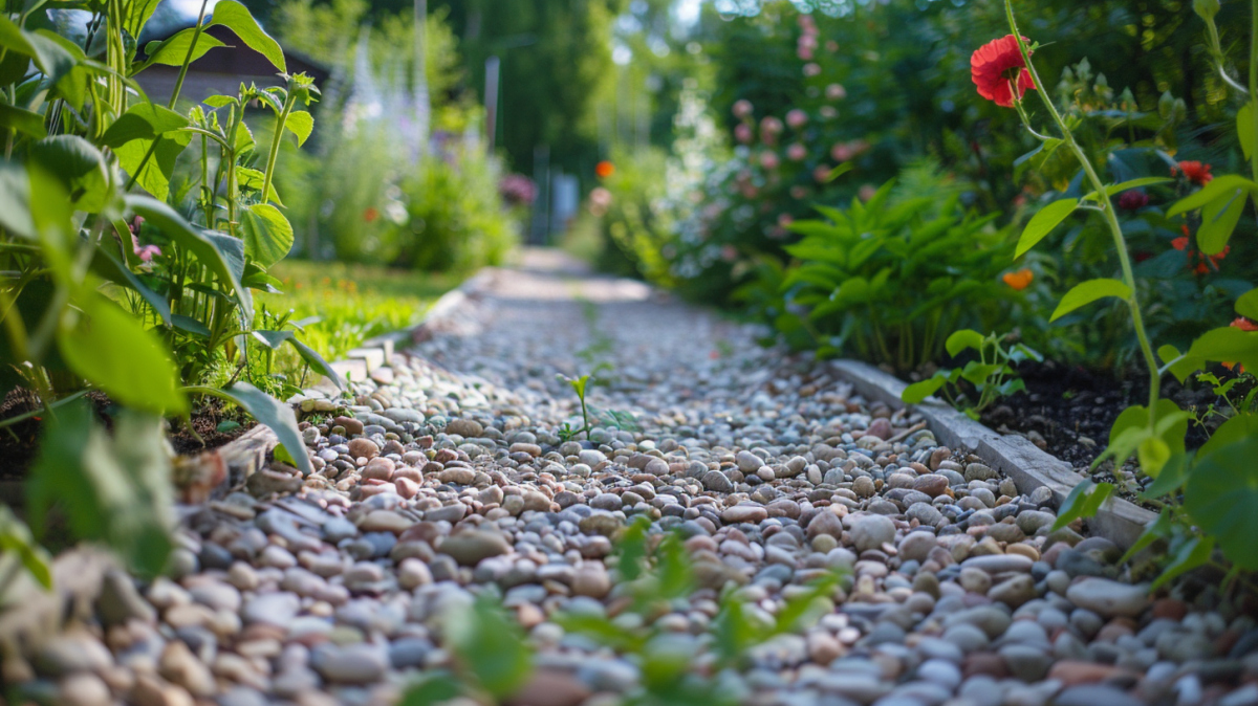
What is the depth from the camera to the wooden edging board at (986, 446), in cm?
119.9
